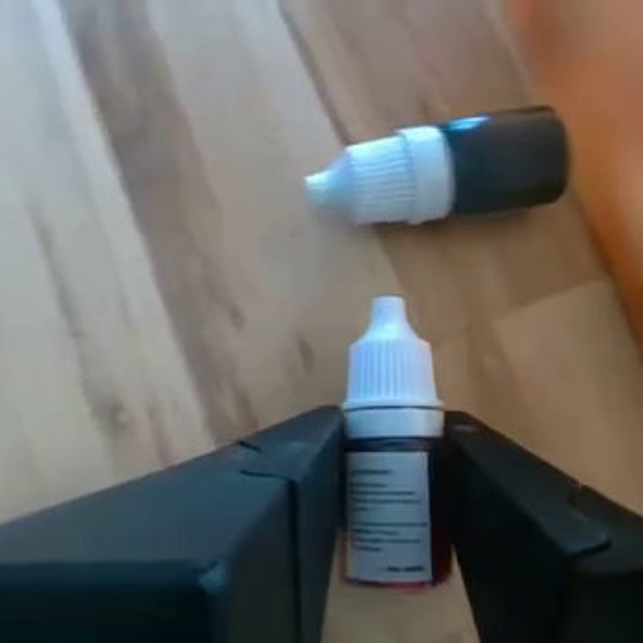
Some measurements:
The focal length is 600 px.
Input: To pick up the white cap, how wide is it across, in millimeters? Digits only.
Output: 14
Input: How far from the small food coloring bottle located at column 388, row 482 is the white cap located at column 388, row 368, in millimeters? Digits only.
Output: 18
